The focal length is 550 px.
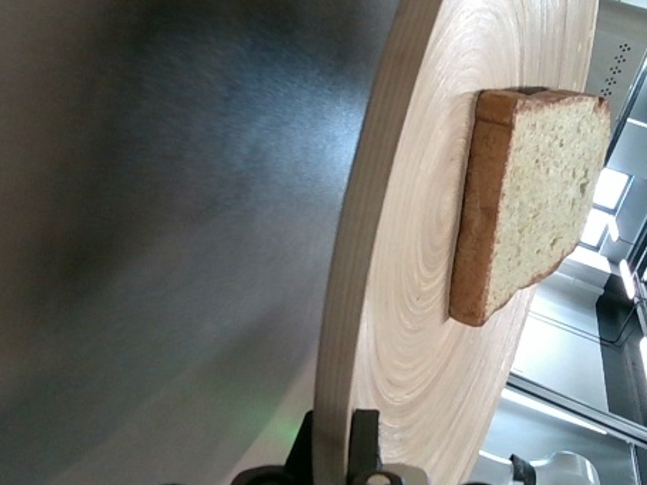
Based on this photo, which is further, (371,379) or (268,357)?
(268,357)

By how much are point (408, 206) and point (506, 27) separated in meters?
0.073

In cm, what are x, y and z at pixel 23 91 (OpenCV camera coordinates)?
(-4.9, -2.5, 9.5)

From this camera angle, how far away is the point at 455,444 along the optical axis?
26.4 cm

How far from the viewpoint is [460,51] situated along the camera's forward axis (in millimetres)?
151

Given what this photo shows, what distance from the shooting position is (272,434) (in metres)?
0.343

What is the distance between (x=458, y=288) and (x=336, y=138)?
0.305ft

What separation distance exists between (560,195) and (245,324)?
0.140 meters

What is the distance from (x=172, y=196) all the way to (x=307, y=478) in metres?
0.077

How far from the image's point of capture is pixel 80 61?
0.335 feet

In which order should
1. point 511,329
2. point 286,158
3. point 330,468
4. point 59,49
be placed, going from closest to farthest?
point 59,49, point 330,468, point 286,158, point 511,329

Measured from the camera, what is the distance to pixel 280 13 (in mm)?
160

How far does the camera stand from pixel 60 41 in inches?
3.82

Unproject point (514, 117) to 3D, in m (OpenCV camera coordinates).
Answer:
(0.059, -0.039, 0.166)

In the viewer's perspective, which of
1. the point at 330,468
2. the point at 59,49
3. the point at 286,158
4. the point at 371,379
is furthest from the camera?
the point at 286,158

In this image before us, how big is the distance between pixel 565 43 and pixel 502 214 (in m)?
0.094

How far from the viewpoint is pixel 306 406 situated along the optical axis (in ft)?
1.342

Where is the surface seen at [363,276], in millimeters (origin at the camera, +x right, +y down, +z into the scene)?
(8, 7, 106)

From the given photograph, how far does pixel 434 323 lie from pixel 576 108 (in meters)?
0.101

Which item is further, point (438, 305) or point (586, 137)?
point (586, 137)

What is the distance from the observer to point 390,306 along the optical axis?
0.157 m

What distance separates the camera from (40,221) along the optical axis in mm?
108

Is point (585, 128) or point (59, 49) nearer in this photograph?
point (59, 49)
